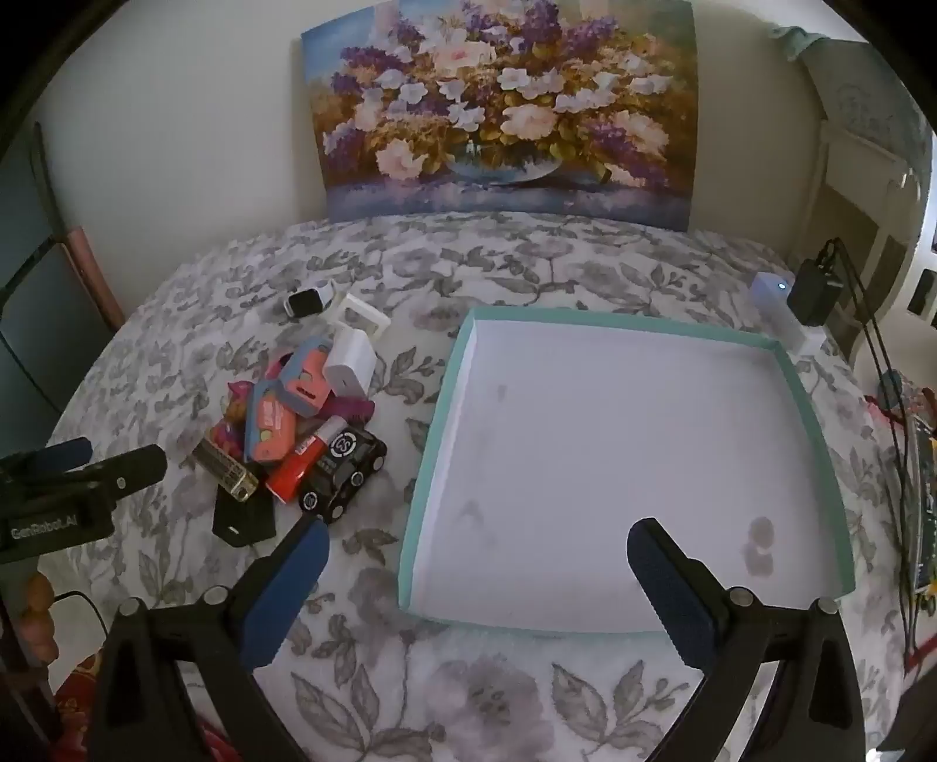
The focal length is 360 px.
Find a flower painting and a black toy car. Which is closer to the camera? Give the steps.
Flower painting: pixel (414, 131), depth ≈ 40.8 cm
Black toy car: pixel (356, 453), depth ≈ 22.0 cm
Depths: 22.0 < 40.8
Closer: black toy car
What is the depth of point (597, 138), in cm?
36.4
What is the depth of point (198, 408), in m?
0.297
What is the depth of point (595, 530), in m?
0.196
